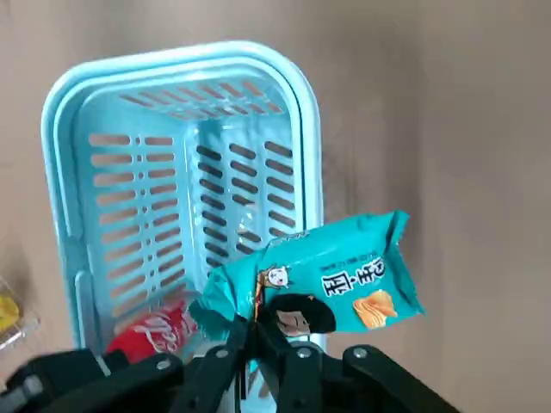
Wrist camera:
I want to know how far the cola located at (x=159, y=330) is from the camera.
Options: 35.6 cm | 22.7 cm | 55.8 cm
35.6 cm
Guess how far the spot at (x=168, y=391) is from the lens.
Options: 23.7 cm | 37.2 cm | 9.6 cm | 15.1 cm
9.6 cm
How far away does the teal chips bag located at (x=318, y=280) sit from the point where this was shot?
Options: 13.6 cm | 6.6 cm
13.6 cm
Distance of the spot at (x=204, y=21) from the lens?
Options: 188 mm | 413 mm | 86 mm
413 mm
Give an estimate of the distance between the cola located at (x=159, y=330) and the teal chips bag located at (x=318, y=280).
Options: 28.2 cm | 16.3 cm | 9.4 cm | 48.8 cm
28.2 cm
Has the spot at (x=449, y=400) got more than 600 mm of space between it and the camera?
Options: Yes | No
No
